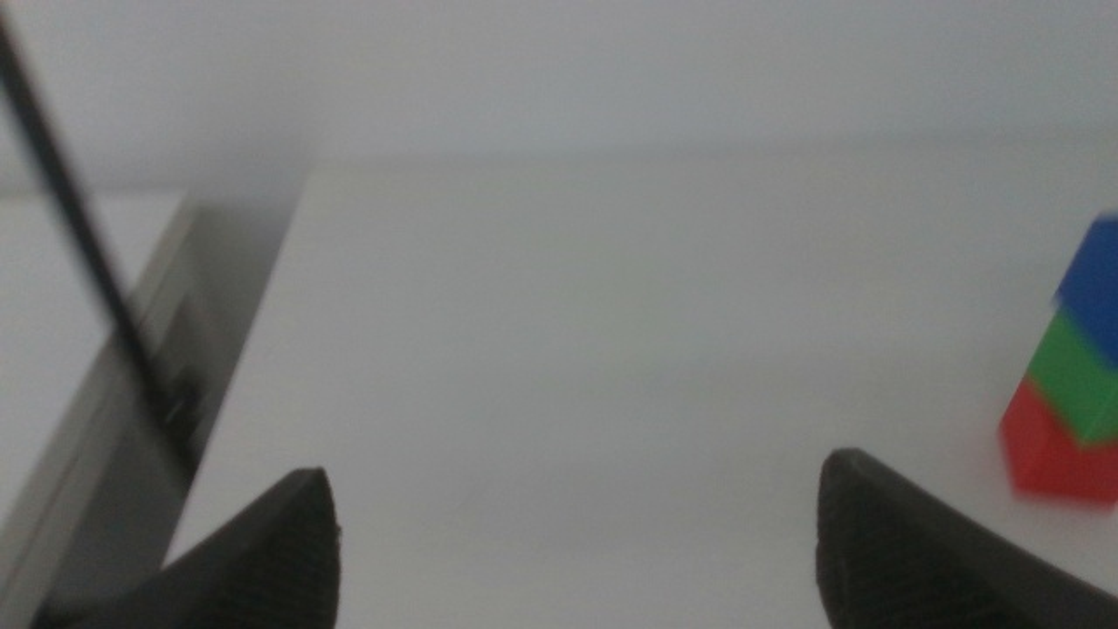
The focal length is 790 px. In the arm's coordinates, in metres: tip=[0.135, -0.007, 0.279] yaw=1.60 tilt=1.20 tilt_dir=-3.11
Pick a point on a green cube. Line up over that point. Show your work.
Green cube: at (1073, 376)
Going straight down, the gripper lands: below the picture
Error right in the picture ≈ 0.246 m
Error up in the picture ≈ 0.198 m
Picture right, in the arm's axes = (cos(yaw), sin(yaw)) = (cos(1.60), sin(1.60)) = (-0.029, 1.000)
Picture up, in the arm's axes = (-sin(yaw), cos(yaw)) = (-1.000, -0.029)
Move = error right · picture right + error up · picture up = 0.246 · (-0.029, 1.000) + 0.198 · (-1.000, -0.029) = (-0.205, 0.240) m
New position = tip + move = (0.135, -0.007) + (-0.205, 0.240) = (-0.070, 0.233) m
Length of the move = √((-0.205)² + 0.240²) = 0.316 m
Already lined up (within 0.02 m)? 0.316 ≥ 0.02, so no
